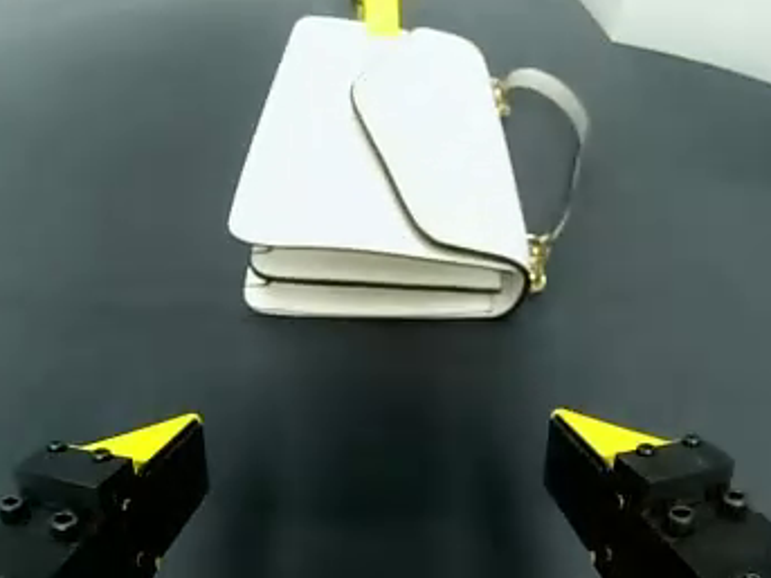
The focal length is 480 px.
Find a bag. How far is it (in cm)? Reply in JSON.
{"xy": [381, 172], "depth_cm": 21.3}
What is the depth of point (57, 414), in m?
0.188
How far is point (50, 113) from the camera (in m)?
0.332
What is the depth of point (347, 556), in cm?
16.5
